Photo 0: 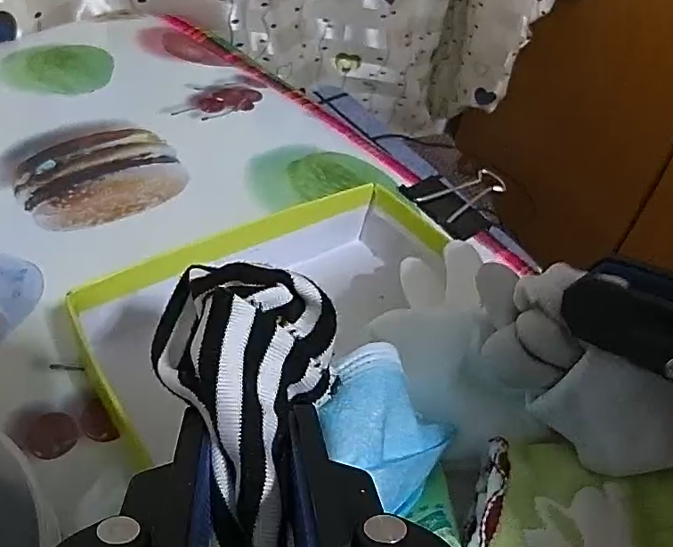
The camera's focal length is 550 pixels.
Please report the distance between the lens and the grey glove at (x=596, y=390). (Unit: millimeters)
145
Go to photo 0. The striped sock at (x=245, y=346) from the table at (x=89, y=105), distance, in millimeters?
278
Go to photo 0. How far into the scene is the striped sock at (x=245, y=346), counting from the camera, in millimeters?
111
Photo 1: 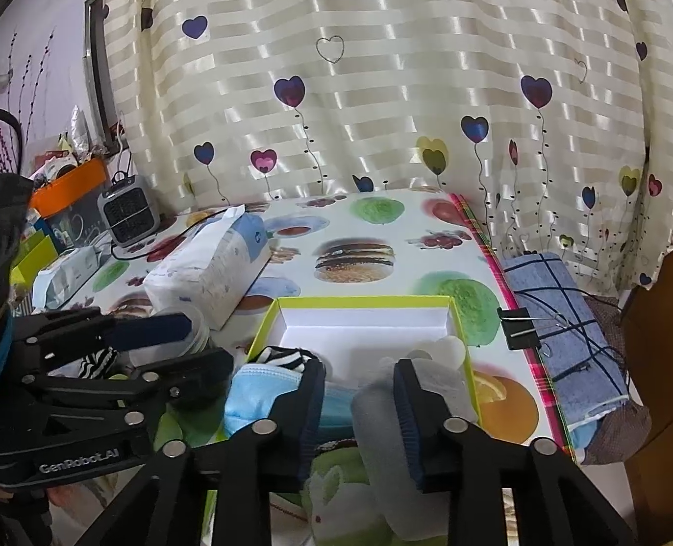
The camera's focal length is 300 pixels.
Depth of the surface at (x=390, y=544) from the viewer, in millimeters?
83
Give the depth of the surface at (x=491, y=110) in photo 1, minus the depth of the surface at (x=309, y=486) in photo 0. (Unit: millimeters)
302
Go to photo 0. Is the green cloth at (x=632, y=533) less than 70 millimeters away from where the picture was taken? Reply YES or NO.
NO
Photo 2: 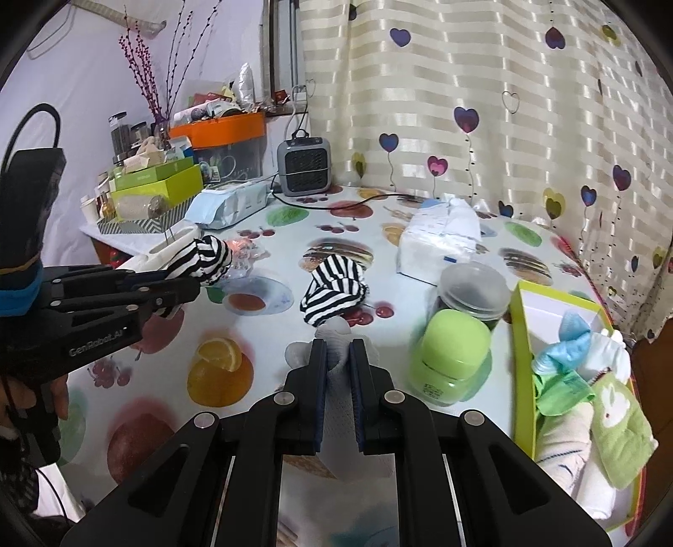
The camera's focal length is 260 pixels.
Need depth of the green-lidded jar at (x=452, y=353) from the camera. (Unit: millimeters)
148
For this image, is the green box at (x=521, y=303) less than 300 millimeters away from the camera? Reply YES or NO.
YES
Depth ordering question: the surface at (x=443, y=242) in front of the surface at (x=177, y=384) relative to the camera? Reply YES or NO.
NO
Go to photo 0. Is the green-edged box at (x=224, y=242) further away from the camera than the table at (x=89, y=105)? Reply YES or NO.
NO
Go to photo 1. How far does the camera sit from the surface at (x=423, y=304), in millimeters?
238
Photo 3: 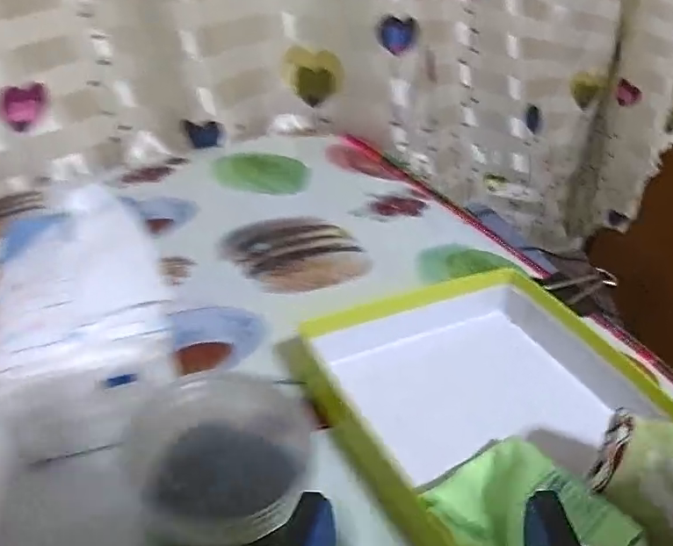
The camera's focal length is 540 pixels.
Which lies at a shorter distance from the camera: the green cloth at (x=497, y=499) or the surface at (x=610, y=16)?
green cloth at (x=497, y=499)
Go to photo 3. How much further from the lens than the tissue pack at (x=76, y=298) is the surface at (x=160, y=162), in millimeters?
301
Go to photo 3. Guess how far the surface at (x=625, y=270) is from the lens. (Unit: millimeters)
974
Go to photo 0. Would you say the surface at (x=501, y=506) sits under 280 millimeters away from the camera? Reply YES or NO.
YES
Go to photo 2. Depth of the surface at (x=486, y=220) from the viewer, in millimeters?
466
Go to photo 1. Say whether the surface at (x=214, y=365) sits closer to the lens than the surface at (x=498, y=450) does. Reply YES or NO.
NO
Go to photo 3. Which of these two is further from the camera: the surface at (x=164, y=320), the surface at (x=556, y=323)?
surface at (x=556, y=323)
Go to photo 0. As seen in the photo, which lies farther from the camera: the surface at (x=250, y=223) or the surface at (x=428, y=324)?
surface at (x=250, y=223)
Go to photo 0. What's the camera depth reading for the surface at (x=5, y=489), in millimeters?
104
